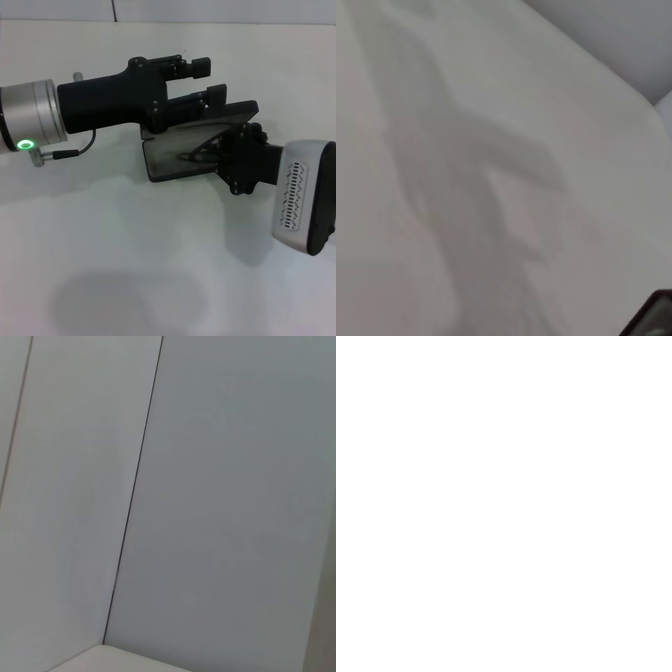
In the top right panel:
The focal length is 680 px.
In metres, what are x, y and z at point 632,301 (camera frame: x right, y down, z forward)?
(0.067, 0.071, 0.361)

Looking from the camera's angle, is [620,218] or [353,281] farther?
[620,218]

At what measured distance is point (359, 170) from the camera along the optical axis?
0.260m

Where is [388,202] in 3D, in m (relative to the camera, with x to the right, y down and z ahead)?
(-0.045, 0.013, 0.259)

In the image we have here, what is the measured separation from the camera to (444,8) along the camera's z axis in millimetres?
450

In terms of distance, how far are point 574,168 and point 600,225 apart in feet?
0.156

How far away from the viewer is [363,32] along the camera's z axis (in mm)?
339

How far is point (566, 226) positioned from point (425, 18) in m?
0.154

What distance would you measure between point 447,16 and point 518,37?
0.097 metres

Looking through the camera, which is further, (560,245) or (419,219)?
(560,245)

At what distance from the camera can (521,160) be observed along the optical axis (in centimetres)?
37.6

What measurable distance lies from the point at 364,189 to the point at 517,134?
0.520 ft

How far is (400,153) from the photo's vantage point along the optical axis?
0.950 feet

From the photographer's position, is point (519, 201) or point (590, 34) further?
point (590, 34)

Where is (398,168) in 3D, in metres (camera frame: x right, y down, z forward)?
(-0.044, 0.000, 0.281)

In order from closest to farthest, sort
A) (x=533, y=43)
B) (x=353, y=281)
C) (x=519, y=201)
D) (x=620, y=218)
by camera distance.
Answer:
(x=353, y=281) → (x=519, y=201) → (x=620, y=218) → (x=533, y=43)

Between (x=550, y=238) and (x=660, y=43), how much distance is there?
1.291 feet

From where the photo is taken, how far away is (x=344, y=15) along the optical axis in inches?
13.28

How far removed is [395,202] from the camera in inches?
10.36

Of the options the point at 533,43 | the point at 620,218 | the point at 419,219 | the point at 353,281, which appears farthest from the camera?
the point at 533,43

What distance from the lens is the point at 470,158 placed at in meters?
0.333

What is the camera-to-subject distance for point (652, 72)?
694 mm

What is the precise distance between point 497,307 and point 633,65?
467mm
